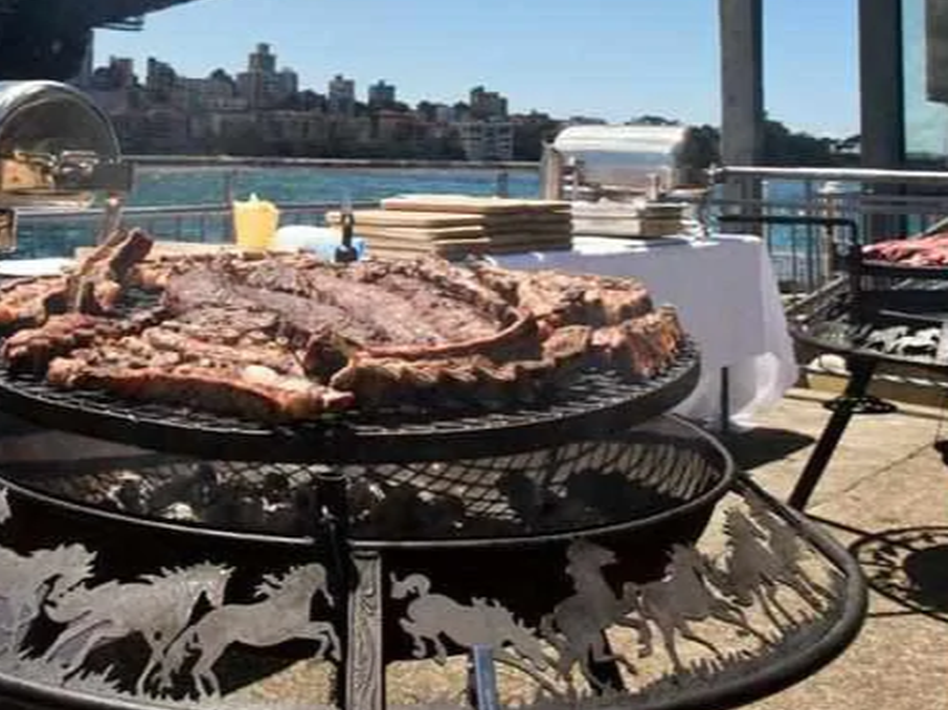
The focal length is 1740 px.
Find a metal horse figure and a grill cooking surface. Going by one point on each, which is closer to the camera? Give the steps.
Metal horse figure: at (133, 613), depth ~ 152.6 cm
Grill cooking surface: at (372, 490), depth ~ 182.4 cm
Comparison: 152.6 < 182.4
Closer: metal horse figure
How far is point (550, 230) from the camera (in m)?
3.456
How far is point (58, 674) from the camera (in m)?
1.495
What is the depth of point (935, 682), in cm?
259.5
